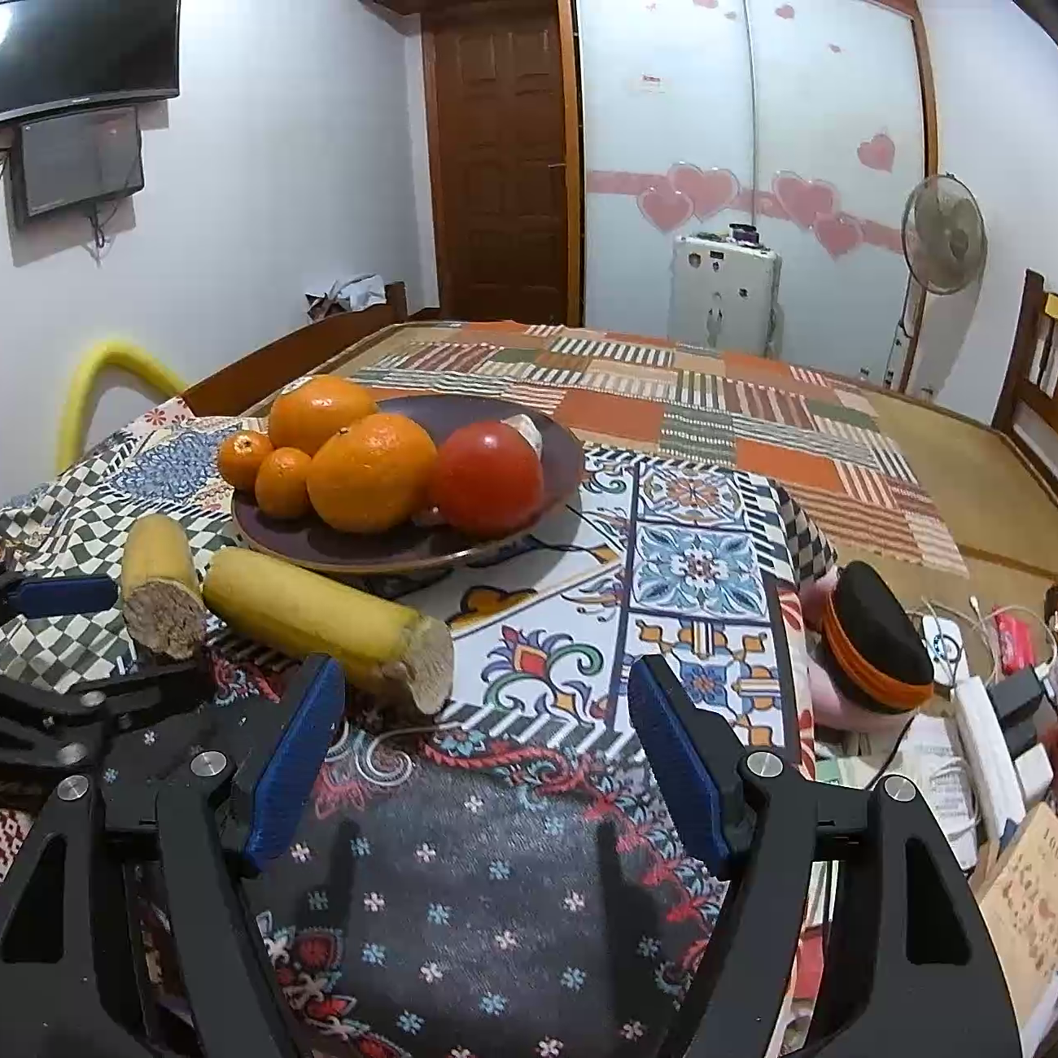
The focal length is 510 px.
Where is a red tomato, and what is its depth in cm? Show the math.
Location: (486, 490)
Edges: (487, 421), (487, 538)
Apparent span = 538 - 421 = 117 px
Real span ~ 4.8 cm
Distance = focal length * real span / apparent span = 510 * 4.8 / 117 = 20.9 cm
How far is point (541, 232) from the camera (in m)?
2.314
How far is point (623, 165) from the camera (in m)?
1.534
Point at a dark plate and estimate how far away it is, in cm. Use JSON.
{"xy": [304, 541], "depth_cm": 23.6}
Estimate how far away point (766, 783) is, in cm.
6.7
